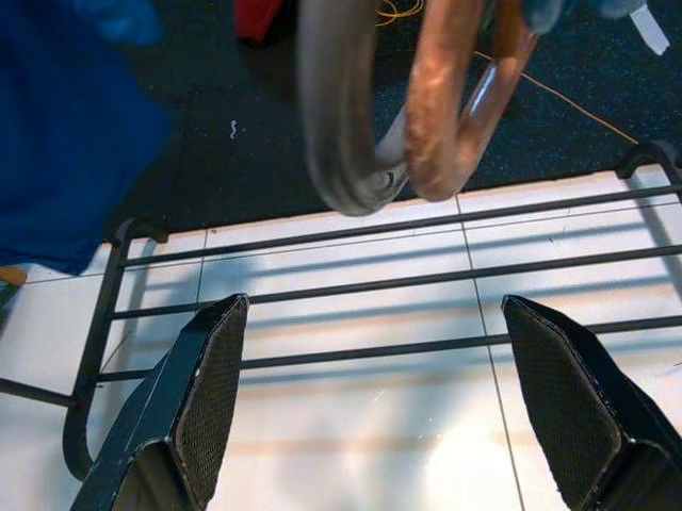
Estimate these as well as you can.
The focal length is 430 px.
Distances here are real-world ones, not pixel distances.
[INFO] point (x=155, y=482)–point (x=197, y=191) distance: 93.9 centimetres
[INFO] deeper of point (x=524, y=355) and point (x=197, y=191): Point (x=197, y=191)
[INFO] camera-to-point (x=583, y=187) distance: 78.9 centimetres
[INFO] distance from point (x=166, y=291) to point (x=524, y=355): 84.2 centimetres
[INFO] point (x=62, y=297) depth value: 89.8 centimetres
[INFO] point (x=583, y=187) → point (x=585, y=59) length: 33.5 centimetres
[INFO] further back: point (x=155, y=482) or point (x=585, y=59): Point (x=585, y=59)
